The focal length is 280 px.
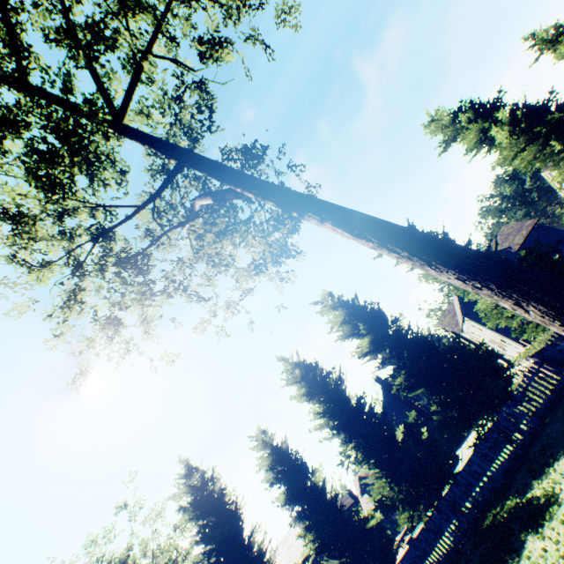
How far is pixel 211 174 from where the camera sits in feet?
24.1

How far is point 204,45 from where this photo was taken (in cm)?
1092

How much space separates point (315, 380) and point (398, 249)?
50.0 feet

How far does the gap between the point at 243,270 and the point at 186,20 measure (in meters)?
10.1

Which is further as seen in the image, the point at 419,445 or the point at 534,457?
the point at 419,445

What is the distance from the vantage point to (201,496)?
717 inches

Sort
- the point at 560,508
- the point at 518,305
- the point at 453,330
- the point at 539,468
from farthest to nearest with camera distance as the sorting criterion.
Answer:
1. the point at 453,330
2. the point at 539,468
3. the point at 560,508
4. the point at 518,305

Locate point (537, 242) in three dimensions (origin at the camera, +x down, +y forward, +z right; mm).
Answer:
(-2129, 15312, 13853)

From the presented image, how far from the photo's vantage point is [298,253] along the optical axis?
12711mm

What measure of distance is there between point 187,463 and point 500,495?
17.9m

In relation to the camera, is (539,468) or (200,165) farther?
(539,468)

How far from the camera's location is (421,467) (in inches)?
531

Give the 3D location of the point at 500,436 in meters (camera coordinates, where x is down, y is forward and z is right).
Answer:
(6.83, 12.46, 9.68)

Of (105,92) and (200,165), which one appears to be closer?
(200,165)

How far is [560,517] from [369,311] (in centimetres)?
1128

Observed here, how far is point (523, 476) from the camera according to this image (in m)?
9.59

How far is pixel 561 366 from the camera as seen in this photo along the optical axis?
1177cm

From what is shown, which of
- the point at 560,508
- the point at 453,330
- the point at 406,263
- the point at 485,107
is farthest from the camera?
the point at 453,330

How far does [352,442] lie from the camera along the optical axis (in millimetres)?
15859

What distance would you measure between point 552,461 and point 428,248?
898cm

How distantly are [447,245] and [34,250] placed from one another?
12.2 meters

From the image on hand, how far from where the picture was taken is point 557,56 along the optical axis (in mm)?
18922

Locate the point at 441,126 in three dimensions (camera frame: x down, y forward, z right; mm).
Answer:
(-11281, 20453, 11537)
